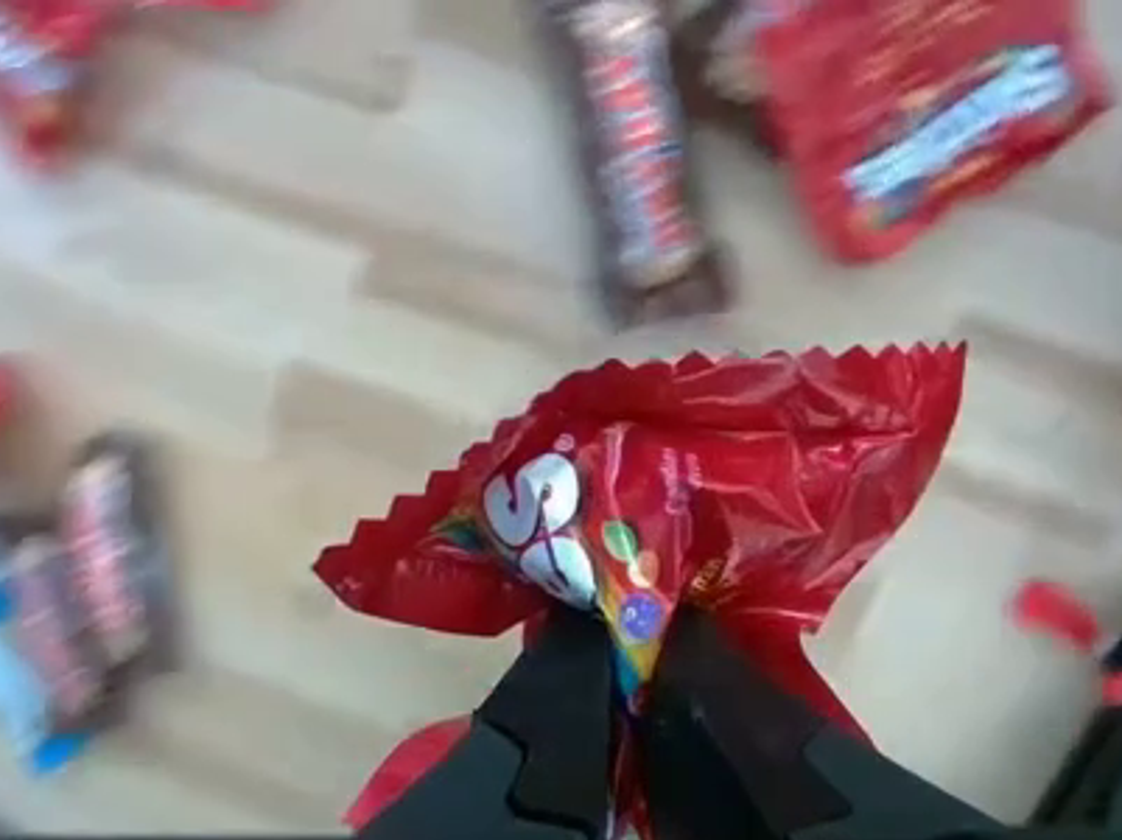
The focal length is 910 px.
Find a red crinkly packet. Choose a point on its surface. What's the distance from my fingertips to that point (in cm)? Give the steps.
Where the fingertips would meet: at (644, 654), depth ~ 10.9 cm
Red crinkly packet: at (700, 480), depth ~ 9.8 cm
Forward = object depth - fingertip depth = 9.8 - 10.9 = -1.1 cm
Right of the fingertips ~ 0.5 cm
Down from the fingertips ~ -2.1 cm
Total distance = sqrt(forward**2 + right**2 + down**2) = sqrt((-1.1)**2 + 0.5**2 + (-2.1)**2) = 2.4 cm
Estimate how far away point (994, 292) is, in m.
0.27
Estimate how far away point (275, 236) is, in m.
0.31
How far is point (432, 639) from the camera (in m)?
0.35
